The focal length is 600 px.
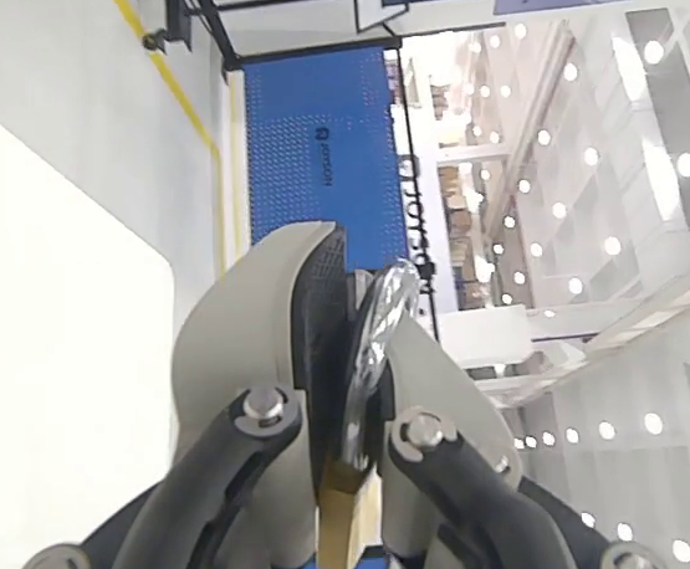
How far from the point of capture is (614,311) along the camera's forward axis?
6631mm

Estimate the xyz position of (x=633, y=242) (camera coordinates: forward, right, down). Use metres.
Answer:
(6.552, 3.239, -0.468)

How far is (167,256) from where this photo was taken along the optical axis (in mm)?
2511

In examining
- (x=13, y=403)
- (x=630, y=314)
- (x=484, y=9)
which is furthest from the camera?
(x=630, y=314)

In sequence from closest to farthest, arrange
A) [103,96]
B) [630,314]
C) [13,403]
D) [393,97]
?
[13,403] → [103,96] → [393,97] → [630,314]

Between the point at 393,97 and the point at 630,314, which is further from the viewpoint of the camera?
the point at 630,314

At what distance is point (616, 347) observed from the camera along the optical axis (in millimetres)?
7039

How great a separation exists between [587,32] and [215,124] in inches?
205.80

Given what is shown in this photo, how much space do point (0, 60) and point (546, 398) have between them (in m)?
7.999

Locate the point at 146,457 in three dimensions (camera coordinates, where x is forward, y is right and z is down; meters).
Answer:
(0.580, -0.194, 0.169)

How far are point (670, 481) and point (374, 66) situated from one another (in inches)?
223.32

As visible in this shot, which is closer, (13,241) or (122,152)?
(13,241)

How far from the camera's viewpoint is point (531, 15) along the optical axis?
3489 millimetres

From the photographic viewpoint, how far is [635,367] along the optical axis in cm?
687.8

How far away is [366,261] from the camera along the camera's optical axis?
11.023ft

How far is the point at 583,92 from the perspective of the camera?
693.3cm

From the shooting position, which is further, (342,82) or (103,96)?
(342,82)

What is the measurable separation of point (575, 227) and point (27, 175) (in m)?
7.510

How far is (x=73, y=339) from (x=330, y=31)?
345.4 cm

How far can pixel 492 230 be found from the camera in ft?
24.163

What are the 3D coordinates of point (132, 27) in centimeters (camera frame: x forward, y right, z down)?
(234.6, -84.3, -101.7)

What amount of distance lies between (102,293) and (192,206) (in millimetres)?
2441

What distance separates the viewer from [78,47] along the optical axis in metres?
1.924
